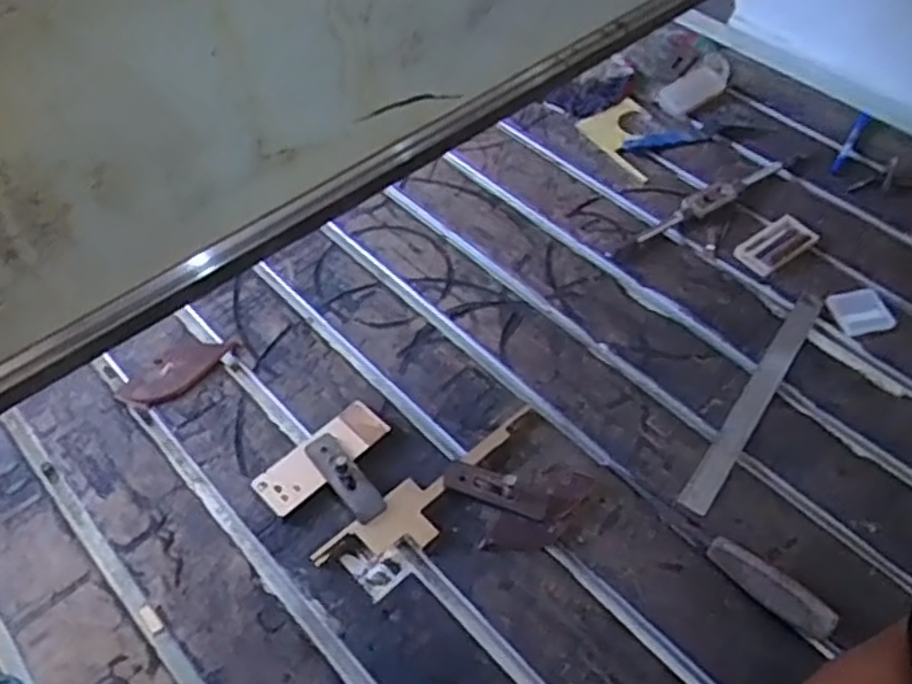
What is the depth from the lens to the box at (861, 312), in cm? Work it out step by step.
Opposite edges: (825, 300), (896, 325)
Physical span parallel to the image plane ≈ 8.3 cm
Apparent span = √((896 - 825)² + (325 - 300)²) = 75 px
Focal length ≈ 780 px
Depth = focal length · physical span / apparent span = 780 · 8.3 / 75 = 86.3 cm
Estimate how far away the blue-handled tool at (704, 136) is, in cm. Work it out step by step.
Opposite edges: (619, 147), (768, 129)
Physical span parallel to the image plane ≈ 20.2 cm
Apparent span = √((768 - 619)² + (147 - 129)²) = 150 px
Depth = focal length · physical span / apparent span = 780 · 20.2 / 150 = 105.0 cm
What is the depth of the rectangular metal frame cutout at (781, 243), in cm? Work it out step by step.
Opposite edges: (744, 266), (804, 225)
Physical span parallel to the image plane ≈ 8.7 cm
Apparent span = √((804 - 744)² + (266 - 225)²) = 73 px
Depth = focal length · physical span / apparent span = 780 · 8.7 / 73 = 93.0 cm
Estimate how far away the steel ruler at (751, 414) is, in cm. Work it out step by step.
Opposite edges: (816, 298), (690, 510)
Physical span parallel to the image plane ≈ 25.3 cm
Apparent span = √((816 - 690)² + (510 - 298)²) = 247 px
Depth = focal length · physical span / apparent span = 780 · 25.3 / 247 = 79.9 cm
